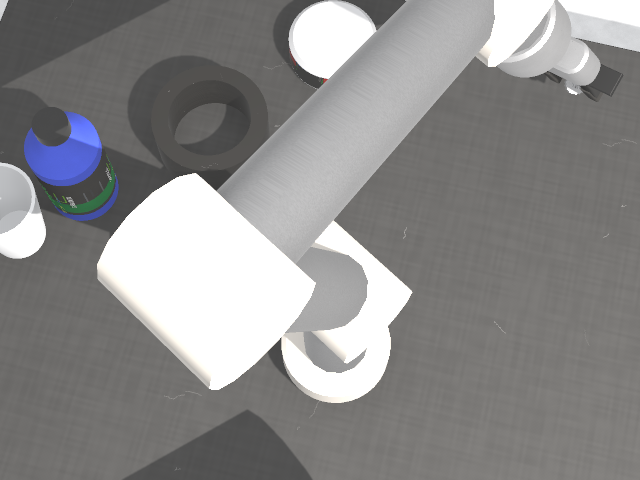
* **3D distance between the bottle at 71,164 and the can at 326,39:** 28 centimetres
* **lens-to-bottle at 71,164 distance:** 93 centimetres
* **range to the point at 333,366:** 93 centimetres
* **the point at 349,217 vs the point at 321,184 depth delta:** 47 centimetres
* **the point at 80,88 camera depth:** 108 centimetres
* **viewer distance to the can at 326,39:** 106 centimetres
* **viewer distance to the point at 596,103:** 108 centimetres
